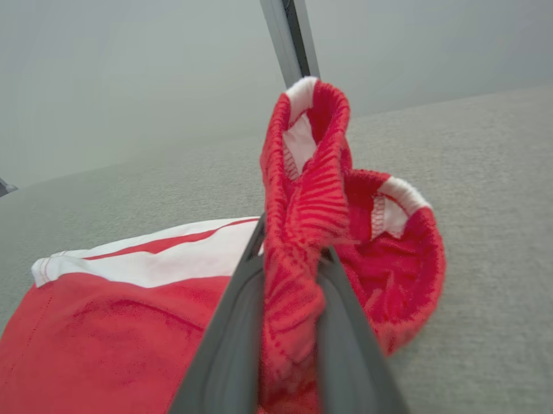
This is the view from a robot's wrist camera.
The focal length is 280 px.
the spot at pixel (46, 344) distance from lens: 163mm.
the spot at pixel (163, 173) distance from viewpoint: 330mm.
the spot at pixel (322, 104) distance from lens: 113mm.
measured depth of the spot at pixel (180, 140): 697mm.
